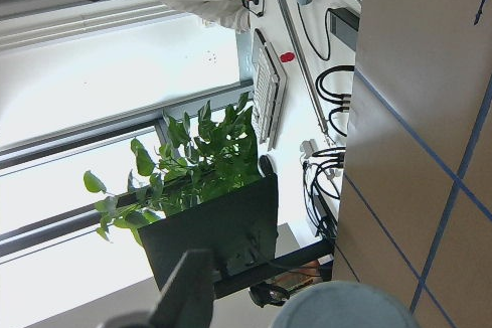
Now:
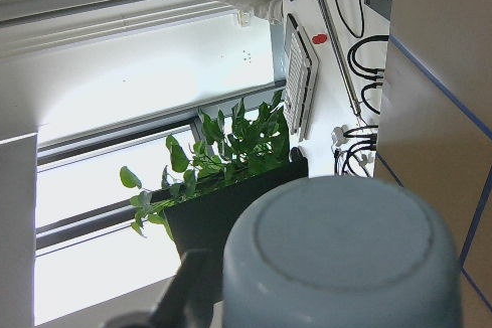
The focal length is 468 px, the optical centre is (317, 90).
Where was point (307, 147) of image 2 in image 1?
[276, 156]
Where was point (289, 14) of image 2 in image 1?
[256, 29]
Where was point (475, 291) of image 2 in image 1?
[435, 304]
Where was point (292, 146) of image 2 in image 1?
[260, 154]
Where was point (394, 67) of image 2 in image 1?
[360, 99]
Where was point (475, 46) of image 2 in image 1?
[432, 91]
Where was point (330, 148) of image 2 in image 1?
[298, 159]
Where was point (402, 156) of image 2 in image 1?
[368, 179]
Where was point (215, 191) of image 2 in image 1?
[188, 210]
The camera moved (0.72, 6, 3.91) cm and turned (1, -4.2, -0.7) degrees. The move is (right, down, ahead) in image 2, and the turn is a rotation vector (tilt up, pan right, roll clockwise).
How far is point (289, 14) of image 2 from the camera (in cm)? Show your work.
Same point in image 1: (256, 29)
Lens distortion: small
Without the rotation = (256, 29) rotated by (-1, 4.2, 0.7) degrees = (291, 37)
Disparity in y = 37 − 14 = 23 px
Pixels from centre = 37 − 90 = -53 px
Depth = (focal length × move down − pixels from centre × move ahead) / disparity = (468 × 6 − (-53) × 3.91) / 23 = (2808 − (-207.23)) / 23 = 3015.23 / 23 = 131.1 cm
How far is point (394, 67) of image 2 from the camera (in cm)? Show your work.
Same point in image 1: (360, 99)
Lens distortion: small
Without the rotation = (360, 99) rotated by (-1, 4.2, 0.7) degrees = (395, 108)
Disparity in y = 108 − 67 = 41 px
Pixels from centre = 108 − 90 = 18 px
Depth = (focal length × move down − pixels from centre × move ahead) / disparity = (468 × 6 − 18 × 3.91) / 41 = (2808 − 70.38) / 41 = 2737.62 / 41 = 66.8 cm
